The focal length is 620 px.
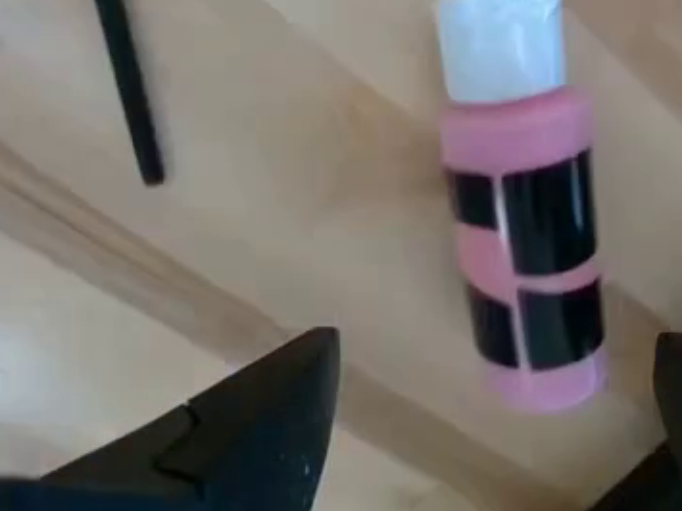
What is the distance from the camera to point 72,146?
162mm

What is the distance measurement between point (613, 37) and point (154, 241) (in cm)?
12.7

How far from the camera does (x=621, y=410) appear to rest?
0.19 meters

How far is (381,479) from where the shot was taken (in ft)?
0.66

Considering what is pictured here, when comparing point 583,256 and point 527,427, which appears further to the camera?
point 527,427

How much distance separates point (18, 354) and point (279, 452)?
133 millimetres

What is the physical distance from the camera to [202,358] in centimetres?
18.5

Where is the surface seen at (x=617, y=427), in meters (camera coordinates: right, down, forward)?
(0.088, 0.055, 0.188)

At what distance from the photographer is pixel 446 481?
0.658 ft

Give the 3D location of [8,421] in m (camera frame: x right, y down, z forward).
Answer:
(-0.094, 0.048, 0.197)

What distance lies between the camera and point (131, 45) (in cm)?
15.0

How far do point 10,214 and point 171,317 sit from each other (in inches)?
1.83

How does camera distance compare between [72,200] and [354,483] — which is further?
[354,483]

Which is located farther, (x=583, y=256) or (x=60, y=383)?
(x=60, y=383)

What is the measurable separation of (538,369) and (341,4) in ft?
0.32

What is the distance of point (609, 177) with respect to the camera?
156 mm

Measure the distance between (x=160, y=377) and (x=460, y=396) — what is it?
8.7 centimetres

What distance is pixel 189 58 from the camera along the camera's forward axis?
5.97 inches

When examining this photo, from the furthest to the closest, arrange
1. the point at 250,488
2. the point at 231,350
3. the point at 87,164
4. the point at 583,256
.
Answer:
the point at 231,350
the point at 87,164
the point at 583,256
the point at 250,488

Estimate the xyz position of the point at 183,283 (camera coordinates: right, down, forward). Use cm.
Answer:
(-4.1, 0.7, 17.6)

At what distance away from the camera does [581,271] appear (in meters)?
0.13

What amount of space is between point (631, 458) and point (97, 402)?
0.544 ft

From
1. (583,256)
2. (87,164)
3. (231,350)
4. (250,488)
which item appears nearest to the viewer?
(250,488)
